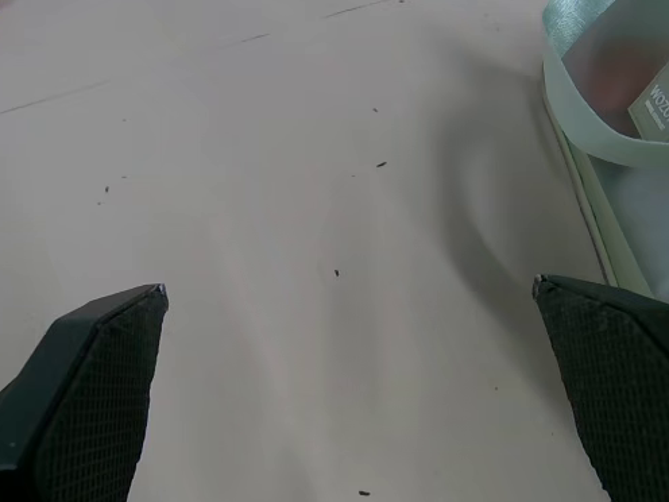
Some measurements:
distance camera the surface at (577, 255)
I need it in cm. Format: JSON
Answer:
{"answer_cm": 25.0}
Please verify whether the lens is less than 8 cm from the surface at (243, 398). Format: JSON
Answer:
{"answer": false}
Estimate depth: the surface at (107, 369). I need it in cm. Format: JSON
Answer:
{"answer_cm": 7.1}
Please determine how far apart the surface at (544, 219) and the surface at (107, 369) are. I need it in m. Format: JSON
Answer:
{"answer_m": 0.237}
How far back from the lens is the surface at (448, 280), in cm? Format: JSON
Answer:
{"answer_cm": 23.5}
